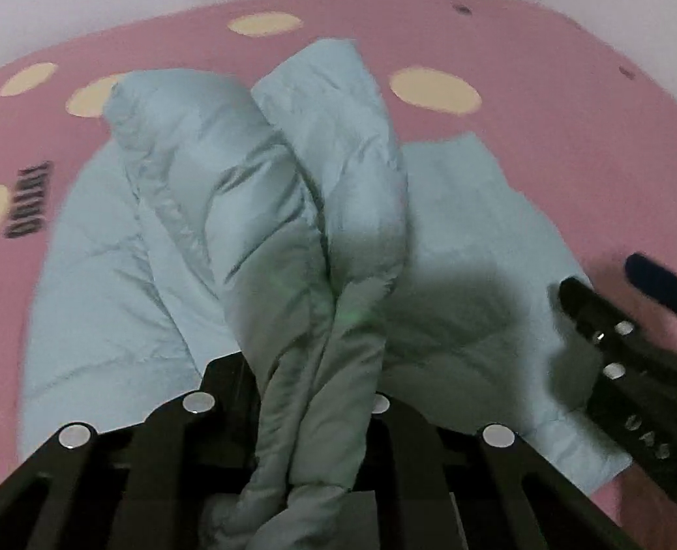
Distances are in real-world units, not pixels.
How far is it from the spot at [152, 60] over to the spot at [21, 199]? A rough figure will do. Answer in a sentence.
As the crow flies, the spot at [152, 60] to the spot at [21, 199] is 276 millimetres.
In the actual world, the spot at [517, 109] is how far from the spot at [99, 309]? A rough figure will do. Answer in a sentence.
The distance from the spot at [517, 109] to the spot at [99, 309] is 469 millimetres.
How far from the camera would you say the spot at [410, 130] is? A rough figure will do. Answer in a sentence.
Along the camera's viewing axis, the spot at [410, 130] is 371 millimetres out.
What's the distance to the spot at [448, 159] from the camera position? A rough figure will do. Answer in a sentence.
Seen from the camera, the spot at [448, 159] lies at a depth of 329 millimetres.
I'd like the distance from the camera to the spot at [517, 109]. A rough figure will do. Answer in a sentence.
The estimated depth of the spot at [517, 109] from the camera is 416 millimetres.
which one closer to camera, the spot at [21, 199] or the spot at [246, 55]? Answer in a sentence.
Between the spot at [21, 199] and the spot at [246, 55], the one that comes first in depth is the spot at [21, 199].
